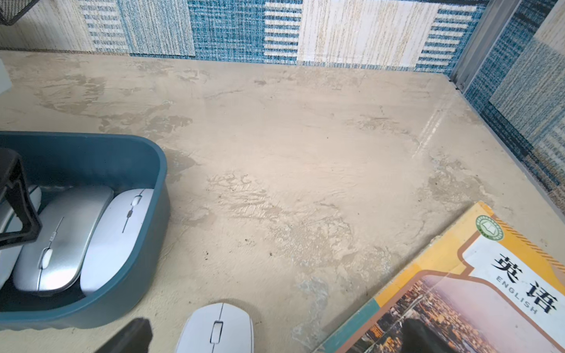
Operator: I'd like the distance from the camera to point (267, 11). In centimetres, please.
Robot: 50.5 centimetres.
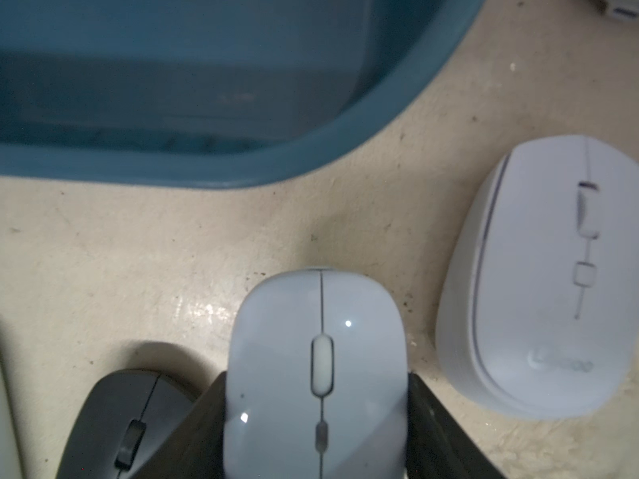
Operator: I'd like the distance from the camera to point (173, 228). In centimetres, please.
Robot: 12.0 centimetres.
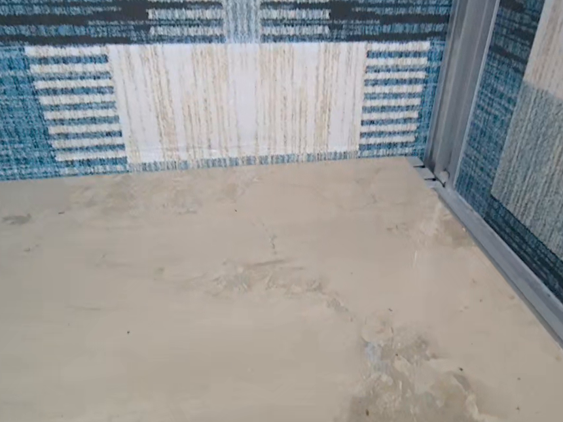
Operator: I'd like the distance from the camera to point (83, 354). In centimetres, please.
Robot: 26.6 centimetres.
